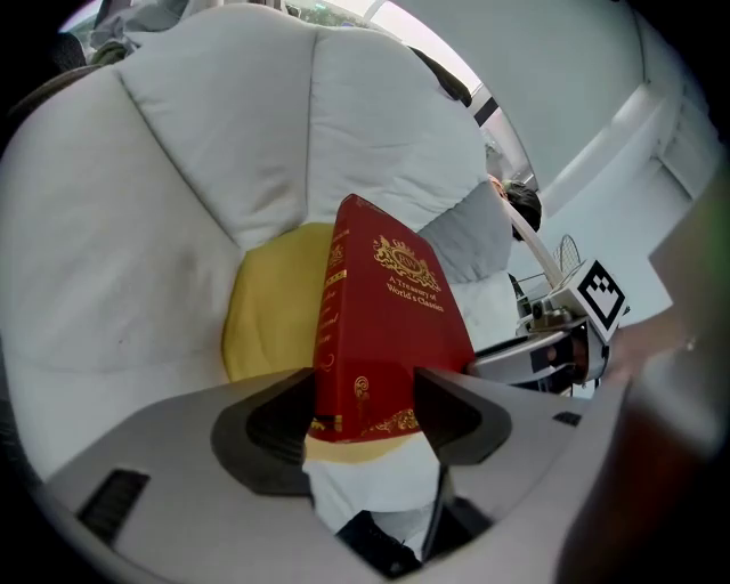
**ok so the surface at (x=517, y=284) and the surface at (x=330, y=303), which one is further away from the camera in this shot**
The surface at (x=517, y=284).

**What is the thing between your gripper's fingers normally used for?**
It is a book, normally used for reading.

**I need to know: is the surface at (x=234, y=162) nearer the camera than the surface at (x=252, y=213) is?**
Yes.

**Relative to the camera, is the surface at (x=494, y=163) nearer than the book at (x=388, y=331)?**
No.

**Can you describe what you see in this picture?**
A gripper is positioned around a red hardcover book with gold lettering, which rests on a large padded white cushion with a yellow patch.

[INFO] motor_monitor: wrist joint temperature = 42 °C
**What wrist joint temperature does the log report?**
42 °C

